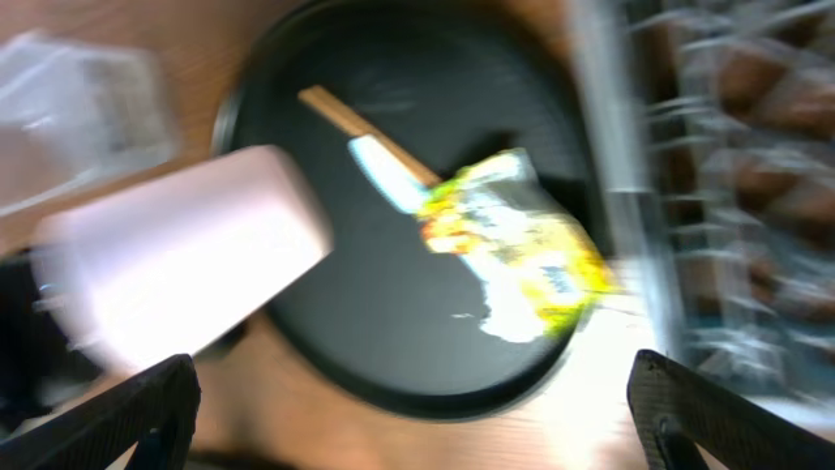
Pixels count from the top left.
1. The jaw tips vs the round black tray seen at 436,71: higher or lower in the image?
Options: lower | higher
lower
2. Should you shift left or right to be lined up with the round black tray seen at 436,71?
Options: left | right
right
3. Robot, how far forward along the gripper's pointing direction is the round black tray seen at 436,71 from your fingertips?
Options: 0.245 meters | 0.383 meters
0.245 meters
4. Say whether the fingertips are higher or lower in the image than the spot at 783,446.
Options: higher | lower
higher
